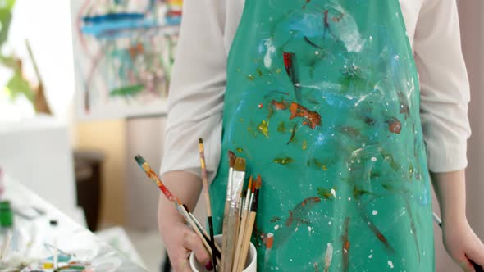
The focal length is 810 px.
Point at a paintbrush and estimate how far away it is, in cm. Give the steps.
Pixel: (171, 198)
Edge pixels: (137, 156), (214, 265)
Apparent size = √((214 − 137)² + (265 − 156)²) = 133 px
Actual size ≈ 17.5 cm
Depth = focal length × actual size ÷ apparent size = 810 × 17.5 ÷ 133 = 106.6 cm
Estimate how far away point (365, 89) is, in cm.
108.2
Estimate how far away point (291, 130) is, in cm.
109.1
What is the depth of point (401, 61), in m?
1.095
